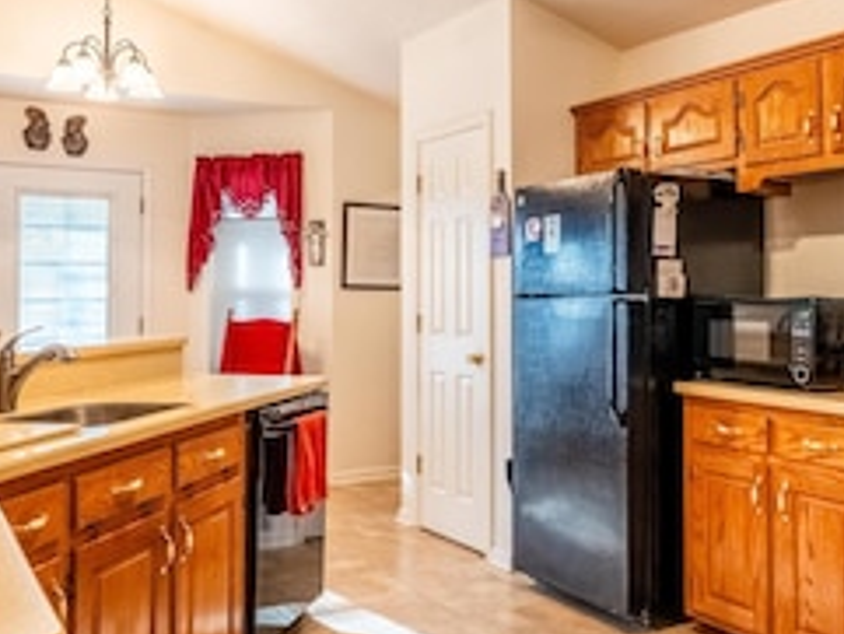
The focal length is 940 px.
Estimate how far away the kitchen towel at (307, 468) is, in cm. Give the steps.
Edge pixels: (308, 413), (307, 513)
True size: about 34.7 cm
Apparent size = sqrt((308 - 307)^2 + (513 - 413)^2) = 100 px
Depth = focal length * true size / apparent size = 940 * 34.7 / 100 = 326.2 cm
